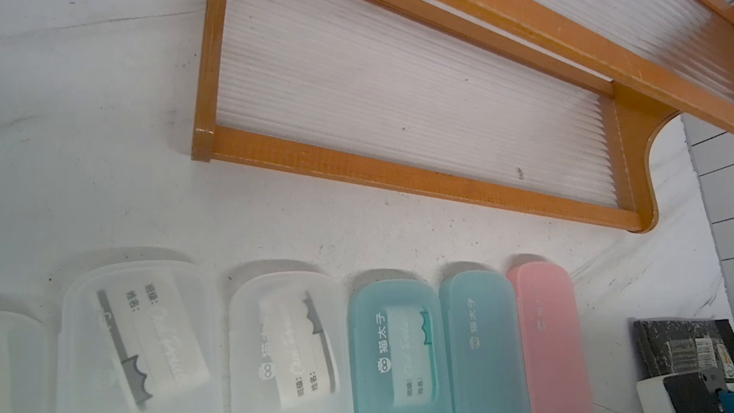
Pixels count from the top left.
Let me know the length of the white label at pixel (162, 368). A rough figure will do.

71 millimetres

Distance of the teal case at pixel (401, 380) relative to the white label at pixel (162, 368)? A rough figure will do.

158 millimetres

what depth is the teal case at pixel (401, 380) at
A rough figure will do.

295 millimetres

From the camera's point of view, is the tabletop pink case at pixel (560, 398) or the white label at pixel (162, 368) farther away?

the tabletop pink case

